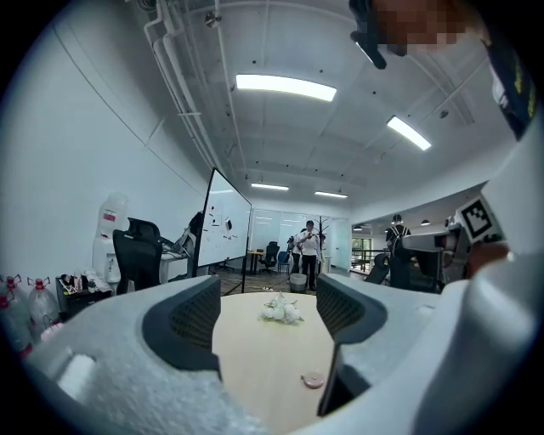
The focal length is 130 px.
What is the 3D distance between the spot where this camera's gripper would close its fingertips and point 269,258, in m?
4.239

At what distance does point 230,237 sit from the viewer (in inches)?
58.69

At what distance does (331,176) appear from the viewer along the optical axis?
4483 mm

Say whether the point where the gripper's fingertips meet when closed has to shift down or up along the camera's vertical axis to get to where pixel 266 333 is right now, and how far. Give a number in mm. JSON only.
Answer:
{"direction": "down", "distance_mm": 403}

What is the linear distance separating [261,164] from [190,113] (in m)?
3.120

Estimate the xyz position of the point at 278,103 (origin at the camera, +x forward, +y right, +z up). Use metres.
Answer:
(2.123, 0.148, 2.246)

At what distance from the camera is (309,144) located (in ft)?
10.470

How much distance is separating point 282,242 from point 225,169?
3306 mm

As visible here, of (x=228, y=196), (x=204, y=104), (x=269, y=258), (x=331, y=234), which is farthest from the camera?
(x=331, y=234)

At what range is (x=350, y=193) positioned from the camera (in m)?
5.134

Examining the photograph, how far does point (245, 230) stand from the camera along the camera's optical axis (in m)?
1.958

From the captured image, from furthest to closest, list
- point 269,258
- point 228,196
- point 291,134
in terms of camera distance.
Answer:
point 269,258, point 291,134, point 228,196

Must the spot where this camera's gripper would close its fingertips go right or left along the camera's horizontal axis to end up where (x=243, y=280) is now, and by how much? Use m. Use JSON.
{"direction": "left", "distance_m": 0.465}

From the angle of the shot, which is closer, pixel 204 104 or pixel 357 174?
pixel 204 104

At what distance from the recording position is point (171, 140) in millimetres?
1708

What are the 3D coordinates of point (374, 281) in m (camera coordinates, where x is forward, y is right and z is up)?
(1.051, 1.093, -0.717)

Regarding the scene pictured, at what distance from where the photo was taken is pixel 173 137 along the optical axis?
5.734 feet

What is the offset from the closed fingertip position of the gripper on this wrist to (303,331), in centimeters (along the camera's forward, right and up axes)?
(29.3, 12.1, -42.3)

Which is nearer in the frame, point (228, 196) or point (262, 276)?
point (228, 196)

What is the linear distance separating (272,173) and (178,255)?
154.52 inches

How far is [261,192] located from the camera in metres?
5.241

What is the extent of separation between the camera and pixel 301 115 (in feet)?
7.700

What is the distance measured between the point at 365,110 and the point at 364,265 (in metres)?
5.106

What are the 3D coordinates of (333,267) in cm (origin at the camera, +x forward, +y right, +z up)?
(511.8, 276.2, -235.4)

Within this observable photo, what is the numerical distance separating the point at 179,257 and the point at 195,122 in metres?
2.118

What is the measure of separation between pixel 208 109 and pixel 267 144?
1903 millimetres

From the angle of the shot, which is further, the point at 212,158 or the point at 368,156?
the point at 368,156
